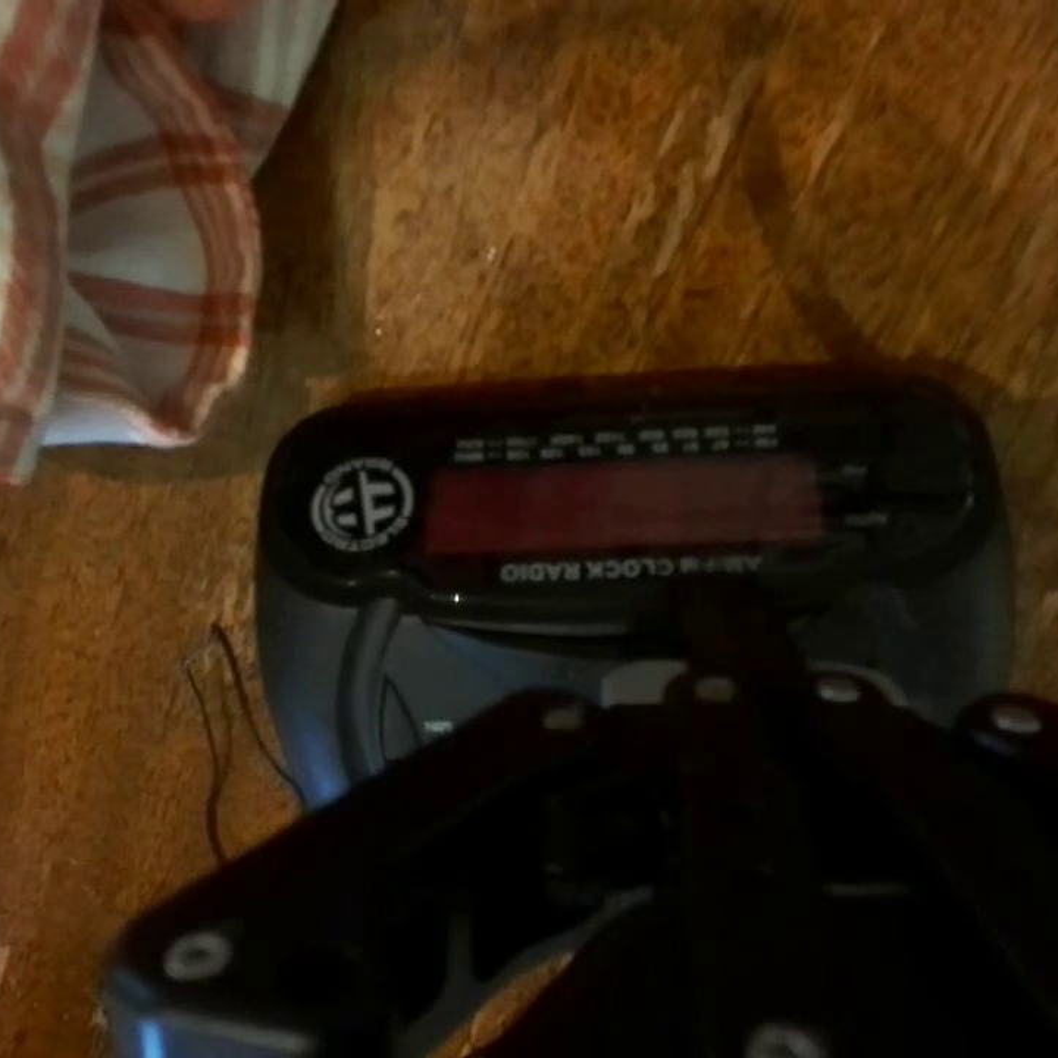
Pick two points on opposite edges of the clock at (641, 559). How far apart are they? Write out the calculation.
Physical span ≈ 12.9 cm
Edges: (257, 611), (1004, 511)
Apparent span = √((1004 - 257)² + (611 - 511)²) = 754 px
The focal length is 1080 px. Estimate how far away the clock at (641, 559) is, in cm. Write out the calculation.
Distance from the camera = focal length · physical span / apparent span = 1080 · 12.9 / 754 = 18.5 cm
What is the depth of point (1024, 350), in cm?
20.2
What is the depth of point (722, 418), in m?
0.192
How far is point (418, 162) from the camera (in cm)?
19.7
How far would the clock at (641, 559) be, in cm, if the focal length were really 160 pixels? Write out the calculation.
Distance from the camera = focal length · physical span / apparent span = 160 · 12.9 / 754 = 2.7 cm
